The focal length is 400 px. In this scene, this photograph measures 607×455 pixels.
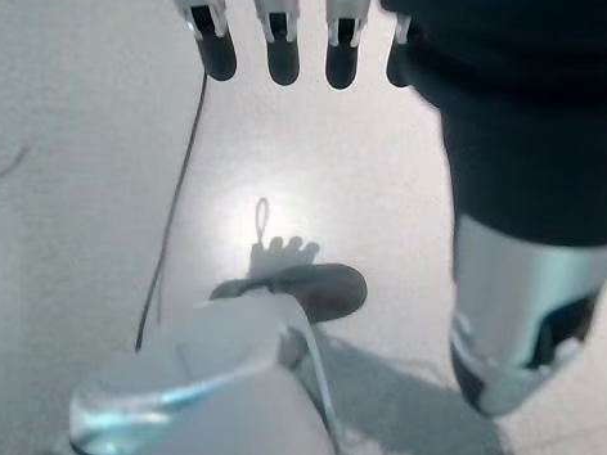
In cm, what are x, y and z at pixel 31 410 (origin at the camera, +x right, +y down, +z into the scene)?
(-31.1, 21.0, 48.4)

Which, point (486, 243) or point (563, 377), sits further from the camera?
point (563, 377)

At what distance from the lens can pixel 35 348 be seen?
498 millimetres

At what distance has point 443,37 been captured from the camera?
0.070 meters

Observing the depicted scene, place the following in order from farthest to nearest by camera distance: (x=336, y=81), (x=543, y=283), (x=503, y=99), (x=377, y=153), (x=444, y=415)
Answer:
(x=377, y=153) > (x=444, y=415) > (x=336, y=81) > (x=543, y=283) > (x=503, y=99)

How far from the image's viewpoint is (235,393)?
228 mm

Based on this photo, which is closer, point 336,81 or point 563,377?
point 336,81

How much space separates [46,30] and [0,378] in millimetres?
467

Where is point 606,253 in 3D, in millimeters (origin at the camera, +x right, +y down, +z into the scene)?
(64, 6, 81)

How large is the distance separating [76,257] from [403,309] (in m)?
0.424

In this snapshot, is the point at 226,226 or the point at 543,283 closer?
the point at 543,283

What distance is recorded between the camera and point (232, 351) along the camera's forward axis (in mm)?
257

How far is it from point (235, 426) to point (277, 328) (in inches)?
2.96

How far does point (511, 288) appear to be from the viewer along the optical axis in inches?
3.63

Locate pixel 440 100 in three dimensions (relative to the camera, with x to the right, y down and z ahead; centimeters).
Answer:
(2.6, -2.4, 7.5)

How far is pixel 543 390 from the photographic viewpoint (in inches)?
21.14

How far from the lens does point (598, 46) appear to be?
0.056 m

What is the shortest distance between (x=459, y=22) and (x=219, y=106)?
0.557 meters

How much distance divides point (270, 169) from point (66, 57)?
32.7 cm

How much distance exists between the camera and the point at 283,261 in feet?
1.772

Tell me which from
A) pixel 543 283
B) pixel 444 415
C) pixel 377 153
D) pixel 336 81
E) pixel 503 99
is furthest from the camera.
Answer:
pixel 377 153

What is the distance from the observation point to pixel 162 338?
28.8 cm

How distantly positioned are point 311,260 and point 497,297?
44.9cm
